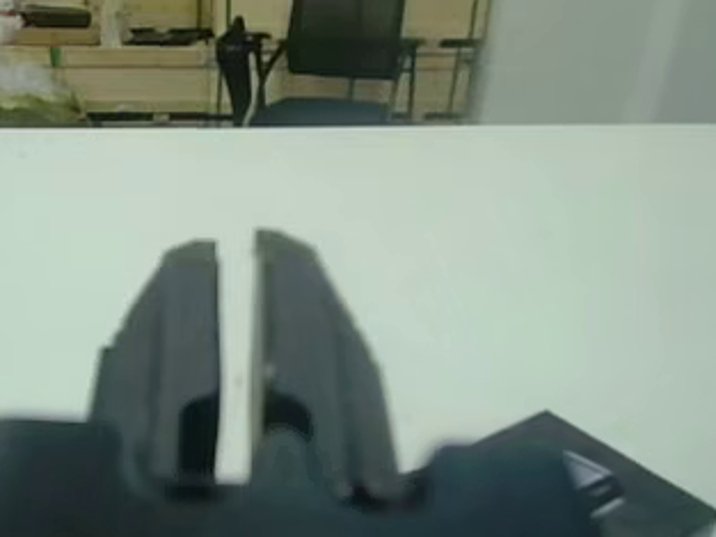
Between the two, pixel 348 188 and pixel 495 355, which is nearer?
pixel 495 355

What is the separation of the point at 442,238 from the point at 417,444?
0.222 meters

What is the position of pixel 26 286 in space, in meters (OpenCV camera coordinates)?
(-0.175, 0.009, 0.334)

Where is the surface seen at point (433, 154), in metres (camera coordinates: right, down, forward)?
(0.067, -0.105, 0.652)

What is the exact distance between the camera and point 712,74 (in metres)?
2.886

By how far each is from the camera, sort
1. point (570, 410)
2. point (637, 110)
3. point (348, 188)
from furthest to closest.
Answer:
point (637, 110)
point (348, 188)
point (570, 410)

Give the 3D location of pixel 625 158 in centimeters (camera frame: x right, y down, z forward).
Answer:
(23.5, -9.7, 66.9)

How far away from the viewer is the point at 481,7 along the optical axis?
282.0cm

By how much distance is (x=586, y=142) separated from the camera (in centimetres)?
72.7

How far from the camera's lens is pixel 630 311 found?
365 mm

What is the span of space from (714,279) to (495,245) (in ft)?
0.377

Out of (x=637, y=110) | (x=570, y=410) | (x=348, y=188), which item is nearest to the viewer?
(x=570, y=410)

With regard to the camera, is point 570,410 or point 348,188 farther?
point 348,188

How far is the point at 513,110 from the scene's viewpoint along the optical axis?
9.816 ft

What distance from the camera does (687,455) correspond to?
256 mm

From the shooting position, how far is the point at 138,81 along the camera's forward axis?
243.5 cm

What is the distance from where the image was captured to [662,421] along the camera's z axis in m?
0.275

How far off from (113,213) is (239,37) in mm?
2155

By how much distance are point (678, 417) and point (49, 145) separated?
552 mm

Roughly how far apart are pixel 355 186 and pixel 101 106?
217.2 cm

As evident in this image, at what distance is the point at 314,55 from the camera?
98.58 inches

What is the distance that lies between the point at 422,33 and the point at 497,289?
2592mm
